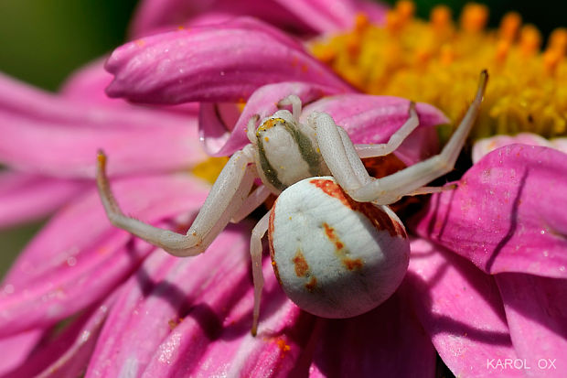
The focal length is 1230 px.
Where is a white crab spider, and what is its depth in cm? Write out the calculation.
Position in the image: (292, 167)
Endpoints: (113, 224), (437, 189)
Apparent size = √((437 − 113)² + (224 − 189)²) = 326 px
Real size ≈ 1.5 cm
Distance from the camera = focal length × real size / apparent size = 1230 × 1.5 / 326 = 5.7 cm
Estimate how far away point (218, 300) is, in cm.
6.1
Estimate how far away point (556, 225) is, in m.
0.053
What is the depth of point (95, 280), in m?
0.065
